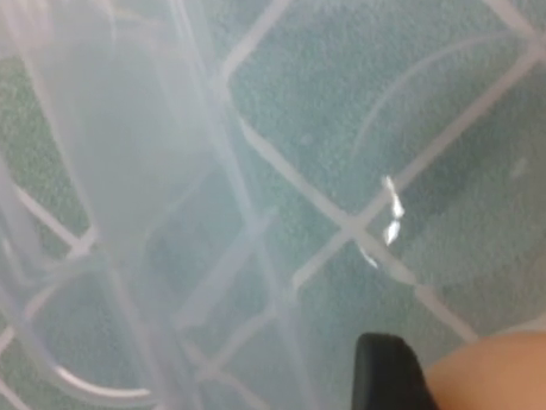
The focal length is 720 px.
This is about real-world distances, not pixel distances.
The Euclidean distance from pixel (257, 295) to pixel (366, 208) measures 0.03 meters.
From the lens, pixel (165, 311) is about 0.17 meters away.
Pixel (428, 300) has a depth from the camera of 0.15 meters.
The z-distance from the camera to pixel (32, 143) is 0.16 meters.
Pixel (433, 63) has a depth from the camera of 0.13 meters.
